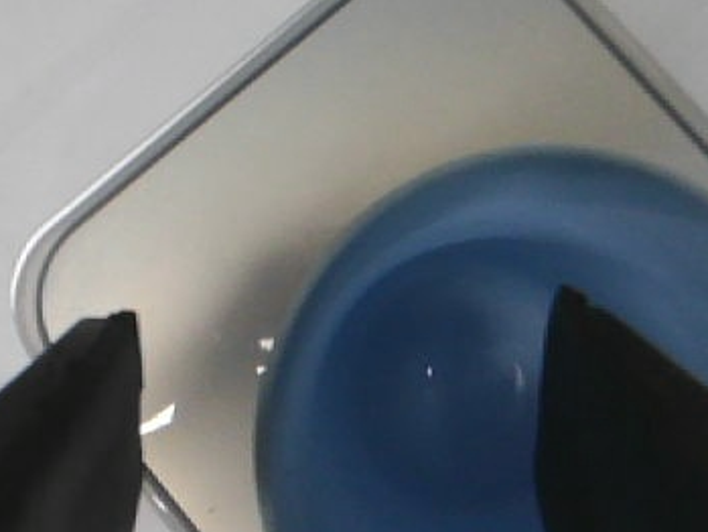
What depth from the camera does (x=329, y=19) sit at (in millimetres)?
216

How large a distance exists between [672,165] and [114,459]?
0.481 ft

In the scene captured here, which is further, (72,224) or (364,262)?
(72,224)

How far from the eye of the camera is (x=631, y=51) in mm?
215

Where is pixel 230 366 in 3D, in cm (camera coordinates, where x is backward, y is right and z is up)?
(-21.2, -2.6, -2.1)

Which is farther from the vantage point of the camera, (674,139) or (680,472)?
(674,139)

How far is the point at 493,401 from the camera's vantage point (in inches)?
7.25

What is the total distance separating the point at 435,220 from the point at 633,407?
43 millimetres

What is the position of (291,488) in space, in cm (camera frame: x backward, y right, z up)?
(-13.1, -0.8, -2.8)

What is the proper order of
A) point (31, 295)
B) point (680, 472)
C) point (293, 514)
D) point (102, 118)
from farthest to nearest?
point (102, 118) → point (31, 295) → point (293, 514) → point (680, 472)

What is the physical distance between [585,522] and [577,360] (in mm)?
17

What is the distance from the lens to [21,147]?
9.70 inches

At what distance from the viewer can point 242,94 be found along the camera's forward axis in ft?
0.70

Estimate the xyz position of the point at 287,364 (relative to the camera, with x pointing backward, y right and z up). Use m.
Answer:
(-0.130, -0.009, -0.012)

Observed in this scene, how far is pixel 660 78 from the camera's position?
0.705 ft

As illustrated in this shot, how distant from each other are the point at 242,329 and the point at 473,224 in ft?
0.27

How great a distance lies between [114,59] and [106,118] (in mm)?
15

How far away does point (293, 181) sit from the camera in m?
0.21

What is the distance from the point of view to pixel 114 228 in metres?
0.21

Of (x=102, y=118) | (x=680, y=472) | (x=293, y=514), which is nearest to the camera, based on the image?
(x=680, y=472)

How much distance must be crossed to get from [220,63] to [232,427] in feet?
0.30

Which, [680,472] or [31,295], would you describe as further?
[31,295]

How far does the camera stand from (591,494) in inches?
4.34
